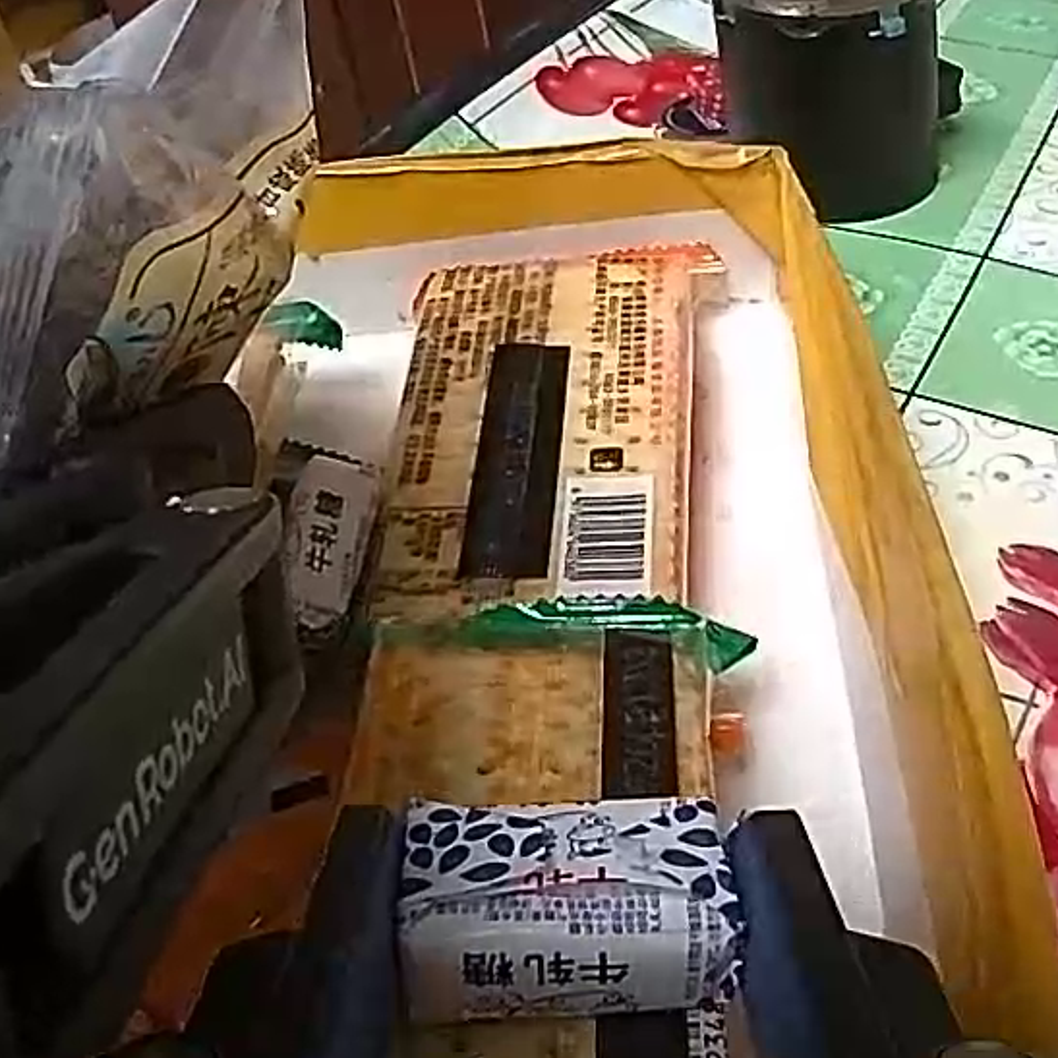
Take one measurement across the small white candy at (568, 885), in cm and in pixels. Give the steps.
Real size ≈ 2.2 cm
Endpoints: (567, 804), (571, 1017)
Size in the image = sqrt((571 - 567)^2 + (1017 - 804)^2) = 213 px
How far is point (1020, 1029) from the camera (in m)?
0.109
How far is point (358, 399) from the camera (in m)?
0.238
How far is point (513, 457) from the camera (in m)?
0.210
